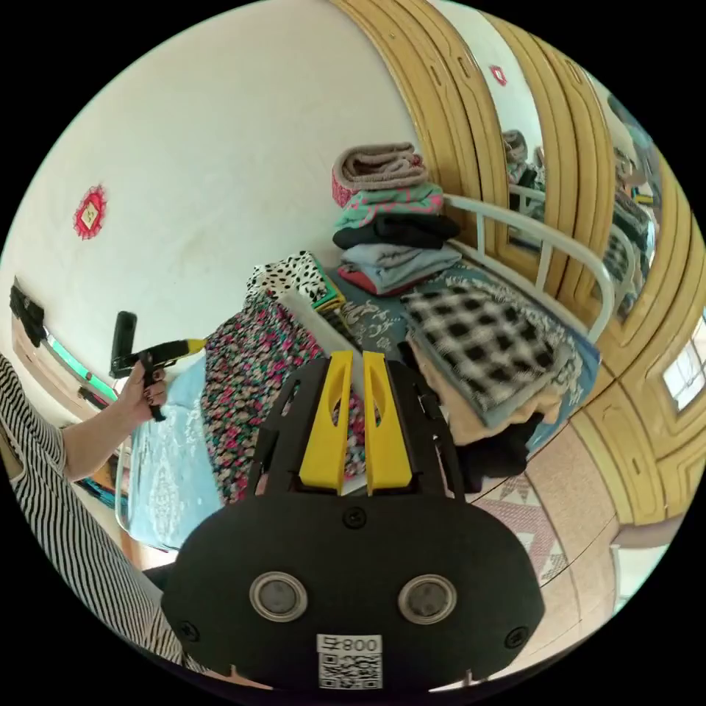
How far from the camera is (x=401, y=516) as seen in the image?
4.4 cm

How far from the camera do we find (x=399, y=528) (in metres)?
0.04

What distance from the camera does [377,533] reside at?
41 mm

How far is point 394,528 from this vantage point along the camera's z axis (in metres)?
0.04
